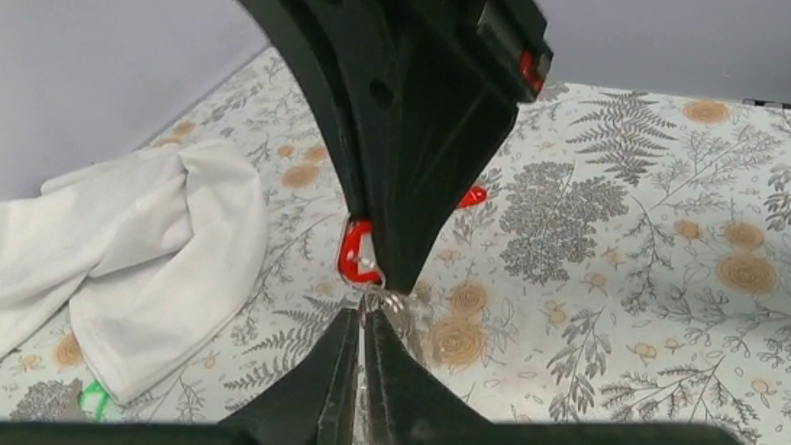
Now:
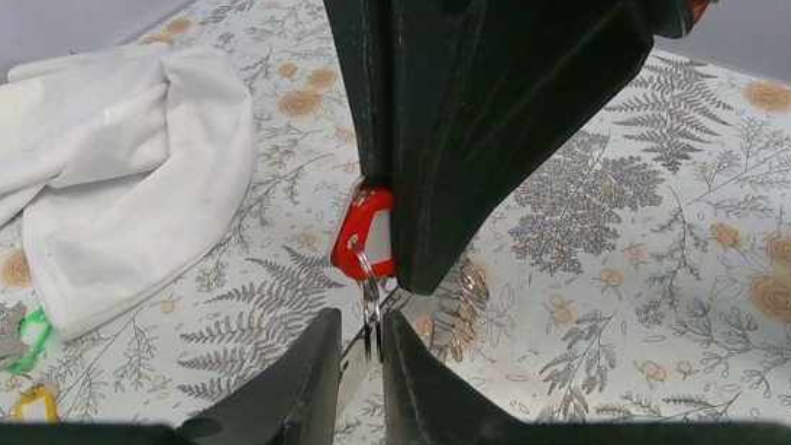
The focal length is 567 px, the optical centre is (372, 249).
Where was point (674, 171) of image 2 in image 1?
[635, 184]
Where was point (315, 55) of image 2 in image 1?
[307, 135]
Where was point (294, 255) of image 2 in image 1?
[315, 303]
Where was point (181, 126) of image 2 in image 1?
[201, 208]
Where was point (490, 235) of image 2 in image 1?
[484, 260]
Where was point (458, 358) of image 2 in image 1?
[472, 366]
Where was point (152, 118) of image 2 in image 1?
[176, 204]
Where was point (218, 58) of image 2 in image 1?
[225, 147]
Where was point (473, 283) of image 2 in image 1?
[475, 302]
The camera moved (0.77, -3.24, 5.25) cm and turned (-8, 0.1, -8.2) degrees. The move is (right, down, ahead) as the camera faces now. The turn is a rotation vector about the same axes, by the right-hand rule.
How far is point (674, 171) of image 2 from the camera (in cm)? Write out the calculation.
Match in image 1: (635, 184)
Lens distortion: small
Corrected for the turn = (635, 184) rotated by (8, -0.1, 8.2) degrees = (652, 142)
Disparity in y = 142 - 171 = -29 px
Pixels from centre = 142 - 249 = -107 px
Depth = (focal length * move down - pixels from centre * move ahead) / disparity = (567 * (-3.24) - (-107) * 5.25) / (-29) = (-1837.08 - (-561.75)) / (-29) = -1275.33 / (-29) = 44.0 cm
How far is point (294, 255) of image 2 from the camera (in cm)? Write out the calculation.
Match in image 1: (315, 303)
Lens distortion: small
Corrected for the turn = (315, 303) rotated by (8, -0.1, 8.2) degrees = (313, 215)
Disparity in y = 215 - 255 = -40 px
Pixels from centre = 215 - 249 = -34 px
Depth = (focal length * move down - pixels from centre * move ahead) / disparity = (567 * (-3.24) - (-34) * 5.25) / (-40) = (-1837.08 - (-178.5)) / (-40) = -1658.58 / (-40) = 41.5 cm
